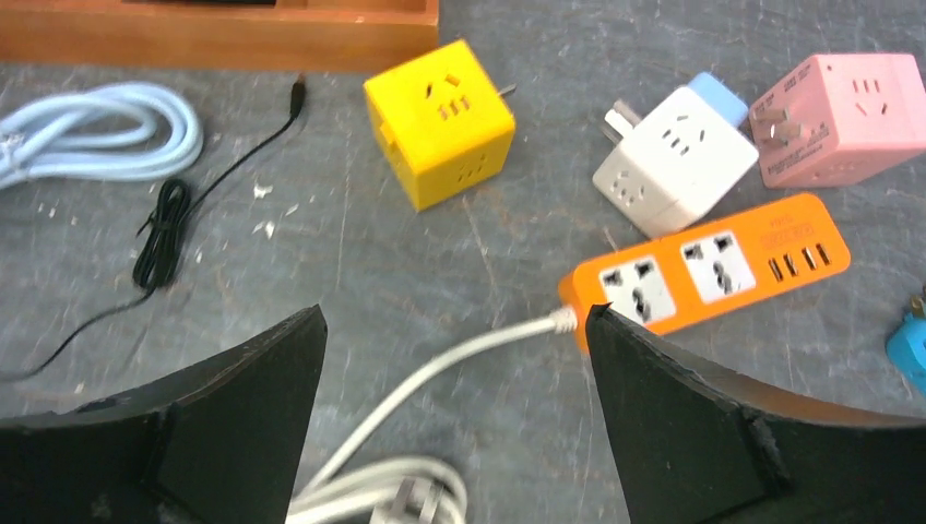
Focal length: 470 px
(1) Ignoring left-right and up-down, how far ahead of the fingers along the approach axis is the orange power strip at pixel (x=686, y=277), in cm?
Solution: about 7.3 cm
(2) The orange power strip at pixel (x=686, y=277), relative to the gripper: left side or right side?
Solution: right
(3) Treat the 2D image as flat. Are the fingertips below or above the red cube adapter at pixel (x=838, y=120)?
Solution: below
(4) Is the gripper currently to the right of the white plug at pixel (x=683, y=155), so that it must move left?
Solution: no
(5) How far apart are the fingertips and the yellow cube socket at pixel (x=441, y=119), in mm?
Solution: about 124 mm
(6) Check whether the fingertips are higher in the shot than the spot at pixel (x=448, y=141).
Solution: no
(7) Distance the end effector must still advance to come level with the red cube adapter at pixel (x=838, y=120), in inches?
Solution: about 5.4 in
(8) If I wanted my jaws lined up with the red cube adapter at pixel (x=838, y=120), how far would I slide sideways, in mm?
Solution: 205 mm to the right
